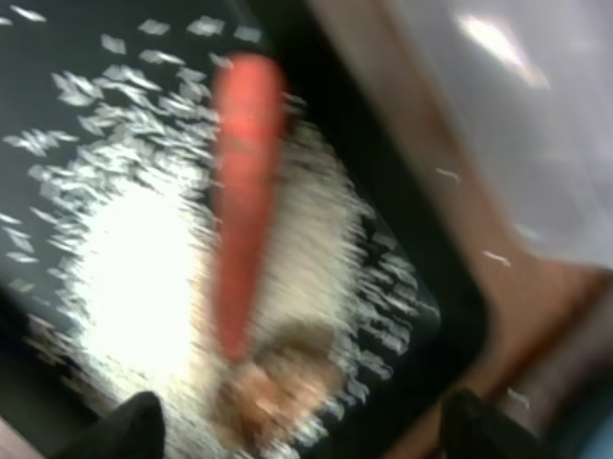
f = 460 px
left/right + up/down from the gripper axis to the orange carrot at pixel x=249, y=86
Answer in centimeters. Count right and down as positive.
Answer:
(-2.2, -5.2)
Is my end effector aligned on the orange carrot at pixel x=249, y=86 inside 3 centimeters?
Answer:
No.
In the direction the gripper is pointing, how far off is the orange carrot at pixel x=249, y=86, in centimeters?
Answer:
12.8
